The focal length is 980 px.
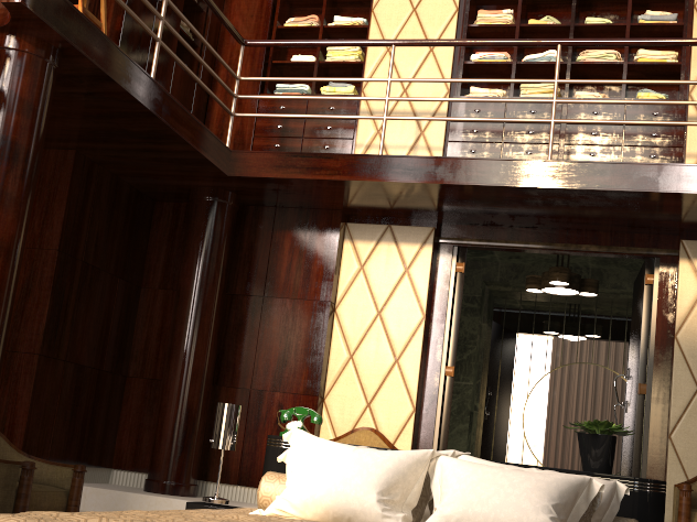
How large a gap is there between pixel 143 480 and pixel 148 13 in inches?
117

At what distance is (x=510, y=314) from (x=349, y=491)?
16.8 feet

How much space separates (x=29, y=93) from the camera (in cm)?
416

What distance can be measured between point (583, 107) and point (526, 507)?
3.92 m

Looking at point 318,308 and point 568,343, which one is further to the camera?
point 568,343

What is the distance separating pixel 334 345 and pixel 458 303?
33.1 inches

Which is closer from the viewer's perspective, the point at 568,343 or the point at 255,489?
the point at 255,489

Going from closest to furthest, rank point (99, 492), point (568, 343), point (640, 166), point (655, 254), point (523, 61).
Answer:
1. point (640, 166)
2. point (99, 492)
3. point (655, 254)
4. point (523, 61)
5. point (568, 343)

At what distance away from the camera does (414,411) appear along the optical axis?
6.06 metres

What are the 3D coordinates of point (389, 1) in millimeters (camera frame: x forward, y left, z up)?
(6744, -283, 1779)

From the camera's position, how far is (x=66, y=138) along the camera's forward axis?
18.2 ft

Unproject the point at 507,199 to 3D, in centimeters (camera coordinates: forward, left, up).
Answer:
(571, -93, 36)

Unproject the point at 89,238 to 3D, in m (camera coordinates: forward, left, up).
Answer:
(5.95, 1.58, 0.14)

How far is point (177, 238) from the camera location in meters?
6.64

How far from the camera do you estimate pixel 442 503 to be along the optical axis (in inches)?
117

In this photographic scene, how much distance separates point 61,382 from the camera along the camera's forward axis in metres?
5.74

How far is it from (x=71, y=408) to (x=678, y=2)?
4741 millimetres

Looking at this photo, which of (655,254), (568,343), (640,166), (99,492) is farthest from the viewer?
(568,343)

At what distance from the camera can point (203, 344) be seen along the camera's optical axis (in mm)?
6053

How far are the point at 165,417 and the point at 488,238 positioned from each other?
2.33 metres

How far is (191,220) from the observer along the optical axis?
6239 millimetres

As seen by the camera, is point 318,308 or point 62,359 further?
point 318,308

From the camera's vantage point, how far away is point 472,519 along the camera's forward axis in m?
2.91
